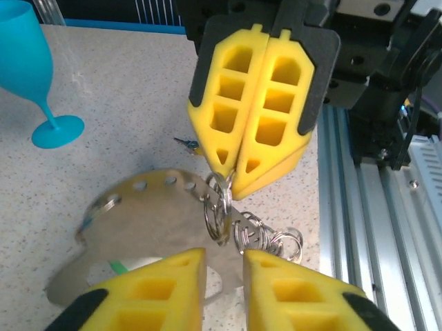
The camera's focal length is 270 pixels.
Query: How distant is the metal rail at 373,206 from the gripper fingertips?
Result: ~27.8 cm.
